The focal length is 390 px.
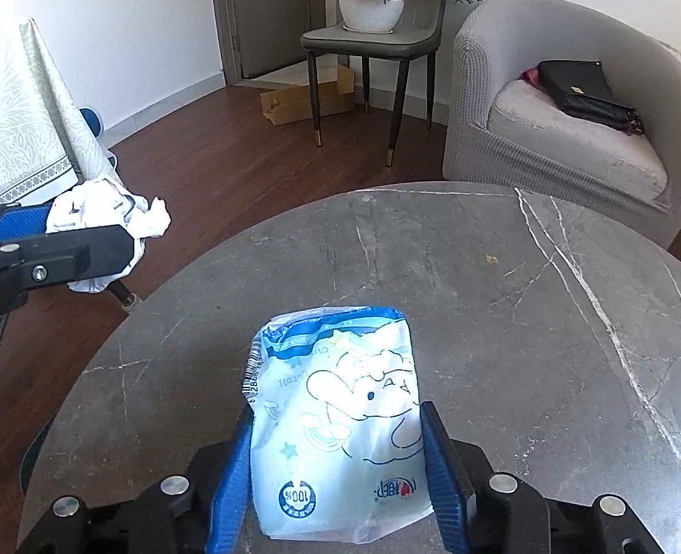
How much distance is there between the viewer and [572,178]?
2.563ft

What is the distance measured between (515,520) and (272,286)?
0.164m

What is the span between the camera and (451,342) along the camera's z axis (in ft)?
0.572

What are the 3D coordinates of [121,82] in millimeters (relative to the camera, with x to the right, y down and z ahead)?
(-1087, -1006, 1524)

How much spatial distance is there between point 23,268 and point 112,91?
1.990 m

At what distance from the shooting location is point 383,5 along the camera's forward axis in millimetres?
1015

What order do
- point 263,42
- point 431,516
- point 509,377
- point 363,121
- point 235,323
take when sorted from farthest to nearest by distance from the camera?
point 263,42 → point 363,121 → point 235,323 → point 509,377 → point 431,516

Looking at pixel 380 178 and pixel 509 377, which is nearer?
pixel 509 377

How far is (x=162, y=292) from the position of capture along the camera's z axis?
0.200 m

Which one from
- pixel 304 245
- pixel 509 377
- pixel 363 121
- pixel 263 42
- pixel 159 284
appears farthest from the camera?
pixel 263 42

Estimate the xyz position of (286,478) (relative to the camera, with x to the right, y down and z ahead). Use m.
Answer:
(-0.015, 0.055, 0.094)

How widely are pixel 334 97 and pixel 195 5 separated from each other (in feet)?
3.454

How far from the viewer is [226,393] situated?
158 mm

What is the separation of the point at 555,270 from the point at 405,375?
0.477 feet

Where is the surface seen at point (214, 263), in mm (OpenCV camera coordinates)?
(-73, -9, 215)

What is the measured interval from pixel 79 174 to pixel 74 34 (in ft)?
4.697

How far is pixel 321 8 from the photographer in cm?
223.0

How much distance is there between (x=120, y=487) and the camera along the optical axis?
124mm

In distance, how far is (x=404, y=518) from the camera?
0.092 meters

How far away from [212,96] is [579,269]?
222.3cm

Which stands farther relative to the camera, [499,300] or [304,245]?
[304,245]

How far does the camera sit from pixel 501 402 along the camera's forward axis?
15.1cm

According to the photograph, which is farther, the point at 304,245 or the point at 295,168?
the point at 295,168
